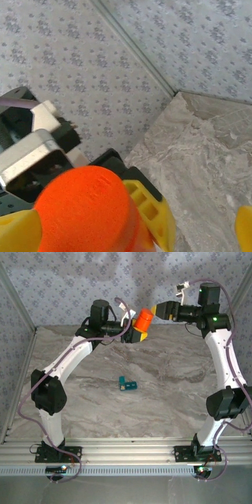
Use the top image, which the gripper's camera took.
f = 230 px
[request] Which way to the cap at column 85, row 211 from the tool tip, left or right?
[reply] left
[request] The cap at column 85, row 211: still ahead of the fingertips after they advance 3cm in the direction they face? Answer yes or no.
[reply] No.
